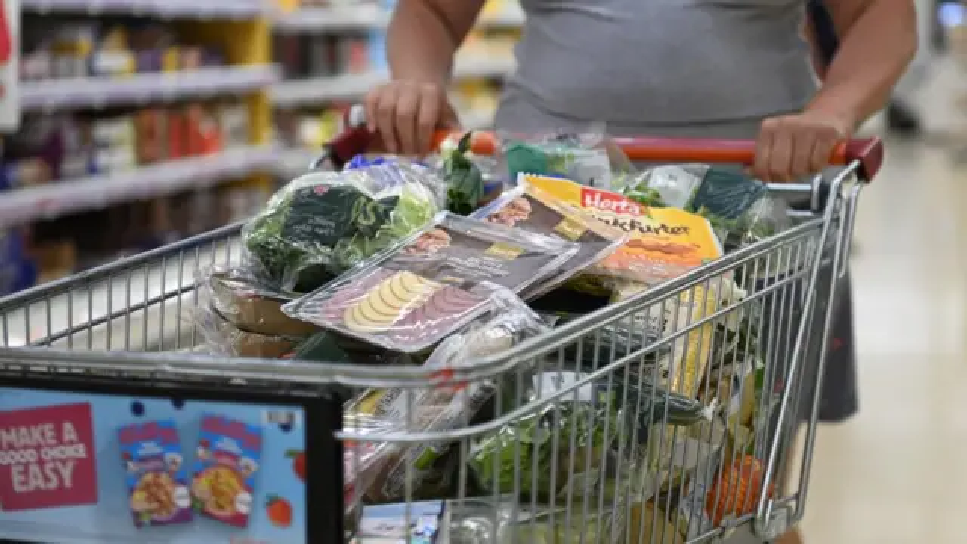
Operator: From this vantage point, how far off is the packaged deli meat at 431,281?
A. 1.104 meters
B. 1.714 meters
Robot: B. 1.714 meters
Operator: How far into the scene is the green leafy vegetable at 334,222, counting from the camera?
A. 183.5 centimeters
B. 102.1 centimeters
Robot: A. 183.5 centimeters
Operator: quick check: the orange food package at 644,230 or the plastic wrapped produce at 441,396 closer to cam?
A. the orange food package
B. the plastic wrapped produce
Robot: B. the plastic wrapped produce
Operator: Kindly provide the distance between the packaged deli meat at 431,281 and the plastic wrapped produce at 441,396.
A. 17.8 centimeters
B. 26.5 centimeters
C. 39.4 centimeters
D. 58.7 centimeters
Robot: A. 17.8 centimeters
